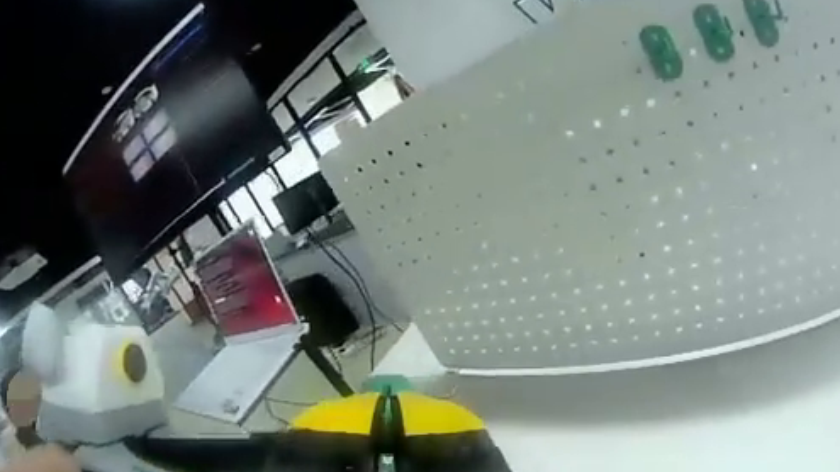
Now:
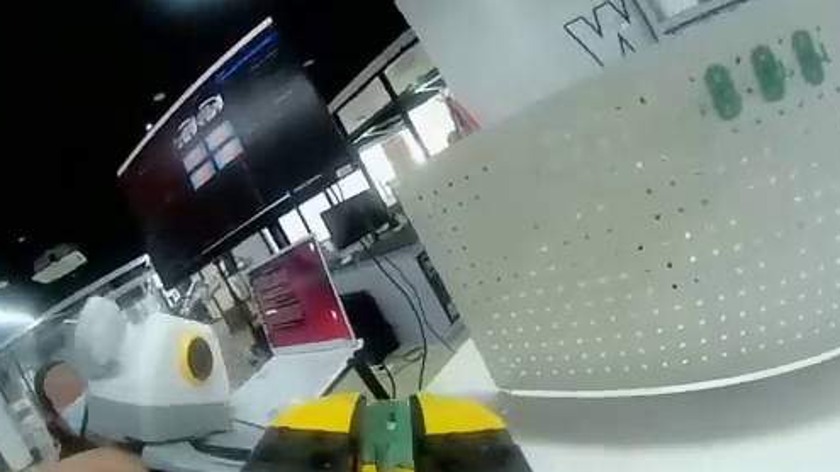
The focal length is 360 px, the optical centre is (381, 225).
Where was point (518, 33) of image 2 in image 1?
[467, 9]
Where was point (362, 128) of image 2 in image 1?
[313, 110]
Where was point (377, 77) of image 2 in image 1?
[326, 58]
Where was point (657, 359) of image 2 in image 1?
[607, 335]
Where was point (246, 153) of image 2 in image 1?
[181, 142]
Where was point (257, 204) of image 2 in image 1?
[194, 193]
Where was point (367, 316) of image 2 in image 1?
[324, 300]
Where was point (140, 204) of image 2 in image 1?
[84, 201]
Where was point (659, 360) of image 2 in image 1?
[609, 336]
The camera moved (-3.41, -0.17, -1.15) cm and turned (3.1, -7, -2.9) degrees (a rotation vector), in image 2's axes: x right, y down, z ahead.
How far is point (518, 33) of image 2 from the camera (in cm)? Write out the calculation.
In image 1: (467, 9)
Lens distortion: too large to triangulate
Depth ≈ 229.3 cm
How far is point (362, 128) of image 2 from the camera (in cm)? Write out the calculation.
In image 1: (313, 110)
Lens distortion: small
With the camera's turn undone = (313, 110) rotated by (-3.1, 7, 2.9) degrees = (364, 131)
Shift in y = 131 − 128 = 3 px, too small to triangulate
Depth ≈ 467.9 cm
